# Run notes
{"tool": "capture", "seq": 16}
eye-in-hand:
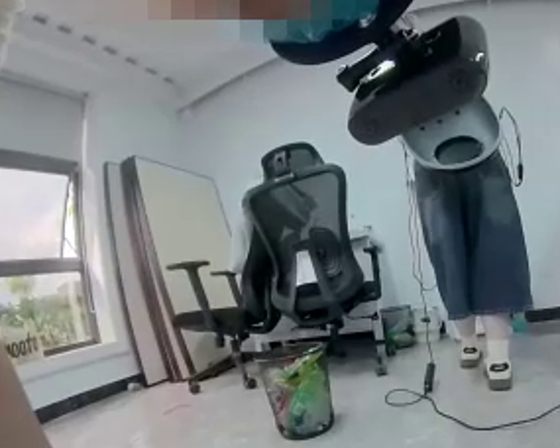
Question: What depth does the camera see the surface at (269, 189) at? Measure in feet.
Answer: 5.2 feet.

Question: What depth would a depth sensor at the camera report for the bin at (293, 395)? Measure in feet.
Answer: 2.6 feet.

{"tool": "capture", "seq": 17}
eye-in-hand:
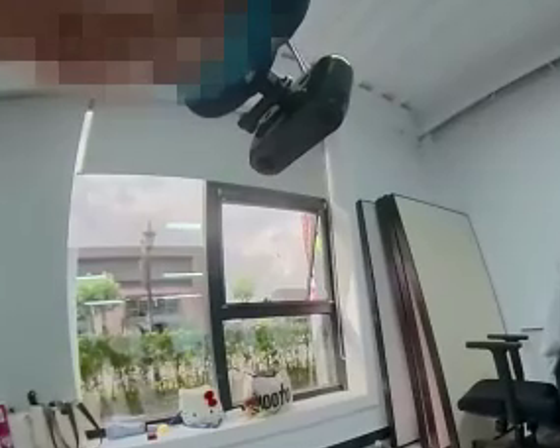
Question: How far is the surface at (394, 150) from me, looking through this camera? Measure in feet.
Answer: 9.3 feet.

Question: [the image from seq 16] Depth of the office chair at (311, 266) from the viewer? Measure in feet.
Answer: 4.7 feet.

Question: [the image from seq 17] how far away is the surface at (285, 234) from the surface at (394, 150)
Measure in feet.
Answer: 4.5 feet.

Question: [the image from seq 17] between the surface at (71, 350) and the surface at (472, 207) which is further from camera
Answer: The surface at (472, 207).

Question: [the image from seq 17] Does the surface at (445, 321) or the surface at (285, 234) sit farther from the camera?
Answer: The surface at (285, 234).

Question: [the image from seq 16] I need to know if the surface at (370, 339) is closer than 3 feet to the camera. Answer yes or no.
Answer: No.

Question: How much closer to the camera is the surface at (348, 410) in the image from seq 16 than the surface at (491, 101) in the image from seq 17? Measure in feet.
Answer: 4.9 feet.

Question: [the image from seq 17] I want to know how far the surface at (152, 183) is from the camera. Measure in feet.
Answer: 7.2 feet.

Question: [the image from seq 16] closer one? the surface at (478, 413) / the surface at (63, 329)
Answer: The surface at (478, 413).

